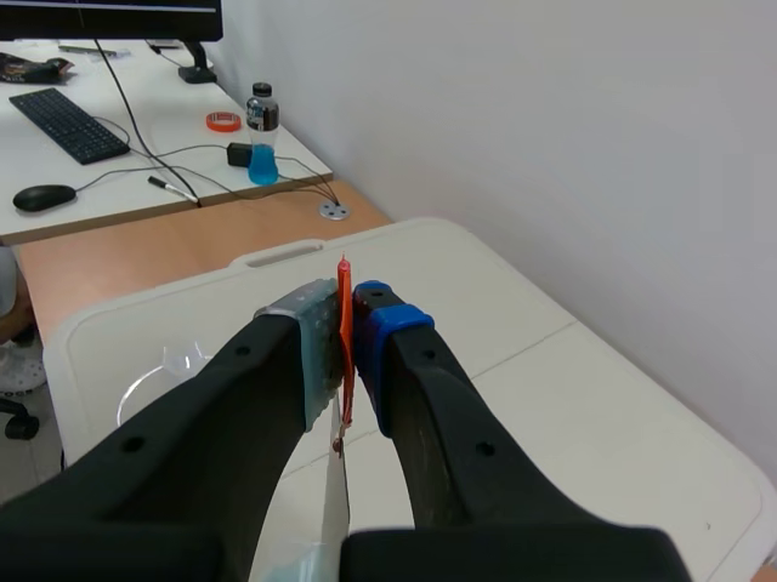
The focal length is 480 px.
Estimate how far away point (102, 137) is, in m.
1.110
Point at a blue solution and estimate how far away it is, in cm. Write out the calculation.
Pixel: (262, 170)
Edges: (263, 144), (263, 184)
Size in pixels = 184 - 144 = 40 px
Actual size: about 9.0 cm
Depth = focal length * actual size / size in pixels = 480 * 9.0 / 40 = 108.0 cm
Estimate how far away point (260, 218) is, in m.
1.015
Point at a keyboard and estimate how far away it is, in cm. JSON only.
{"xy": [77, 132], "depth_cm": 111.1}
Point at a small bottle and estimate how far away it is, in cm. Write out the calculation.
Pixel: (262, 112)
Edges: (262, 83), (262, 184)
Size in pixels = 184 - 83 = 101 px
Actual size: about 22.4 cm
Depth = focal length * actual size / size in pixels = 480 * 22.4 / 101 = 106.5 cm
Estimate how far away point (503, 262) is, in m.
0.671
